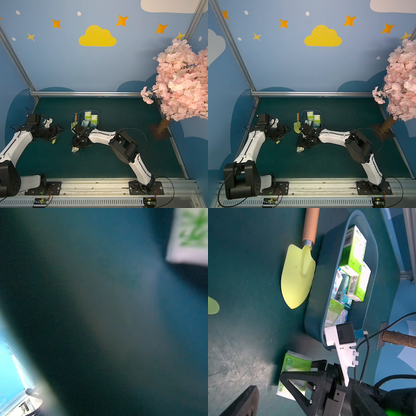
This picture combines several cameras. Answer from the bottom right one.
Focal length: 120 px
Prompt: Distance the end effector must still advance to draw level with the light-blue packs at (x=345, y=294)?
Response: 0.222 m from the fingertips.

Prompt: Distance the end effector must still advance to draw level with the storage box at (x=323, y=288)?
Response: 0.153 m from the fingertips.

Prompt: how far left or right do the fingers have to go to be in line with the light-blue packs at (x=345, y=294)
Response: Roughly 0.101 m right.

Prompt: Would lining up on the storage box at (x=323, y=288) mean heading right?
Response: Yep.

